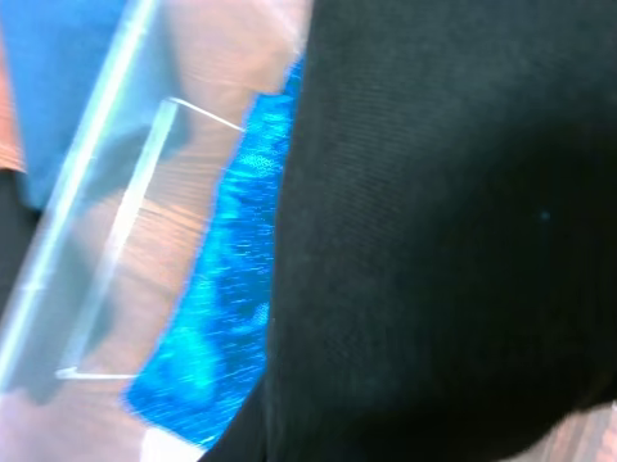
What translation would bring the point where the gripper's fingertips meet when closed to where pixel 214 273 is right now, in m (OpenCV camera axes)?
(-0.063, -0.007, 0.176)

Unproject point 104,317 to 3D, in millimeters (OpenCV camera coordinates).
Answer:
(-194, 83, 403)

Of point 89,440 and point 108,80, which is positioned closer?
point 108,80

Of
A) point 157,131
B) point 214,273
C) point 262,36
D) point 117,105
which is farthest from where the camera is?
point 157,131

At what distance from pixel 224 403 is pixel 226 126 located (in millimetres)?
234

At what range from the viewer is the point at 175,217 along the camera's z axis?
38.4 centimetres

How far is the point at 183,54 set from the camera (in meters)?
0.429

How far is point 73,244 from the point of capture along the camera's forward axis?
24.7 centimetres

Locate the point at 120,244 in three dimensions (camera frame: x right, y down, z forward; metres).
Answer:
(-0.184, 0.013, 0.413)

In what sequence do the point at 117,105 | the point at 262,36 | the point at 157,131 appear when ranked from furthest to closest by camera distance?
1. the point at 157,131
2. the point at 262,36
3. the point at 117,105

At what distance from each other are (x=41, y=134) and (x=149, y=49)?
26.1cm

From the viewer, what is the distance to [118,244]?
414 millimetres

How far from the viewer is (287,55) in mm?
358

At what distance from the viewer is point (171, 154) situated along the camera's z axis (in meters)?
0.404

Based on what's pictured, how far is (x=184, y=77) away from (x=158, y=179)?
107mm

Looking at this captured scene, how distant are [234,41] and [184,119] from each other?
8.8 centimetres

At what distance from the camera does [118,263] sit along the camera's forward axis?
0.409m

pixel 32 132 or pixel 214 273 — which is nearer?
pixel 214 273

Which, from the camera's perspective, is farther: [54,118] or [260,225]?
[54,118]

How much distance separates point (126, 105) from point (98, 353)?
259 mm

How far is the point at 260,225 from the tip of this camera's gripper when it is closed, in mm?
175

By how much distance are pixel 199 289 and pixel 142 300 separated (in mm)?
139

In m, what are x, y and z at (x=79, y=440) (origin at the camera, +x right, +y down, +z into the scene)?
(-0.209, 0.192, 0.385)

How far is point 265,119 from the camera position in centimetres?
28.1

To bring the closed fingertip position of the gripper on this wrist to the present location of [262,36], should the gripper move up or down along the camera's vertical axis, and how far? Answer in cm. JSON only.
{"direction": "up", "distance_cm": 21.2}

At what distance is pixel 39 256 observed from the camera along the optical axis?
0.243 m
